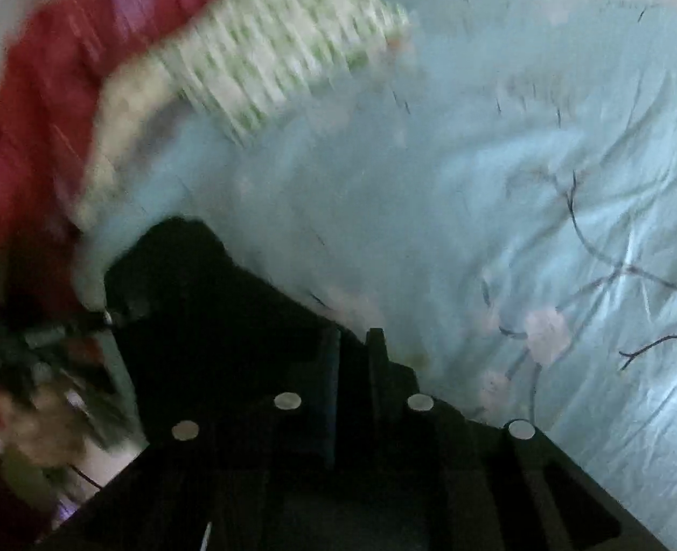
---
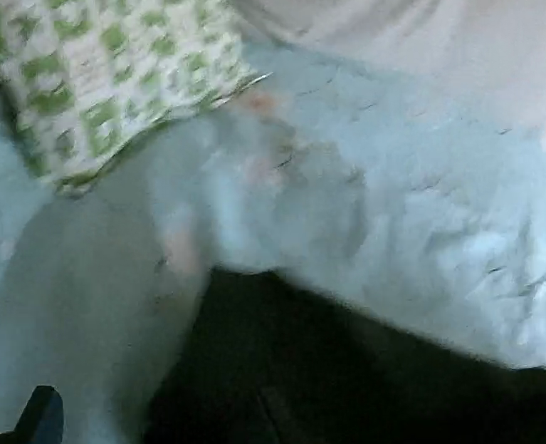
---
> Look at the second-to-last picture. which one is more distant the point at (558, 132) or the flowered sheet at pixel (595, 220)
The point at (558, 132).
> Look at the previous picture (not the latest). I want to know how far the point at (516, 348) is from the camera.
Its depth is about 16.7 centimeters.
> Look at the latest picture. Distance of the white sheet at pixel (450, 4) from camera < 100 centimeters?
yes
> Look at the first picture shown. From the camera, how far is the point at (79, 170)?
Depth: 36.8 centimeters.
